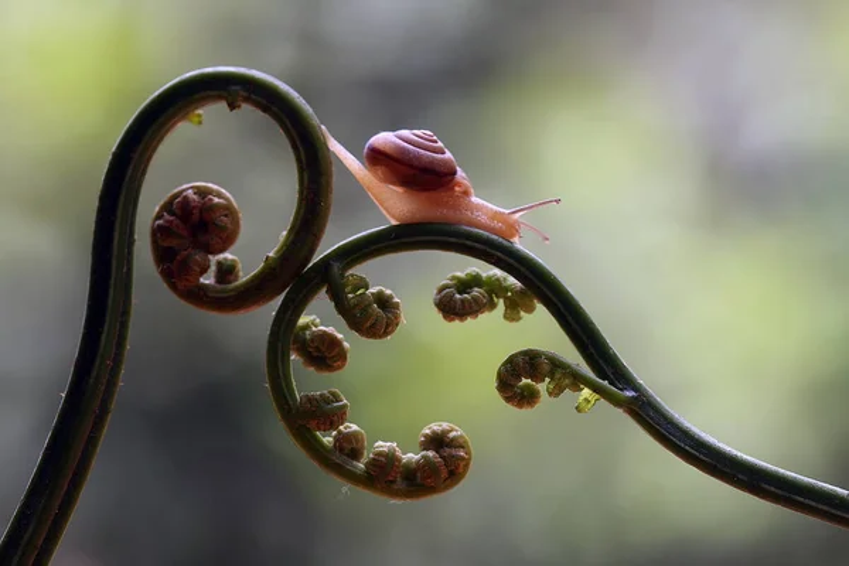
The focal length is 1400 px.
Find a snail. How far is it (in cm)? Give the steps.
Location: (426, 186)
Opposite edges: (324, 135), (548, 239)
Apparent size = √((548 - 324)² + (239 - 135)²) = 247 px
True size ≈ 3.4 cm
Depth = focal length × true size / apparent size = 1400 × 3.4 / 247 = 19.3 cm
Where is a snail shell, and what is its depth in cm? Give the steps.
Location: (411, 160)
Opposite edges: (365, 149), (456, 171)
Apparent size = √((456 - 365)² + (171 - 149)²) = 94 px
True size ≈ 1.3 cm
Depth = focal length × true size / apparent size = 1400 × 1.3 / 94 = 19.4 cm
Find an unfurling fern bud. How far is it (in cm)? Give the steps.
Location: (193, 232)
Opposite edges: (166, 283), (215, 186)
Apparent size = √((215 - 166)² + (283 - 186)²) = 109 px
True size ≈ 1.5 cm
Depth = focal length × true size / apparent size = 1400 × 1.5 / 109 = 19.3 cm
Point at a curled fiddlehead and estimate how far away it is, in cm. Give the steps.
Location: (556, 377)
Opposite edges: (495, 372), (627, 398)
Apparent size = √((627 - 495)² + (398 - 372)²) = 135 px
True size ≈ 1.7 cm
Depth = focal length × true size / apparent size = 1400 × 1.7 / 135 = 17.6 cm
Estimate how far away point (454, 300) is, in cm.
18.6
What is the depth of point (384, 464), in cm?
18.3
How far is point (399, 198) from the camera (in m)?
0.20
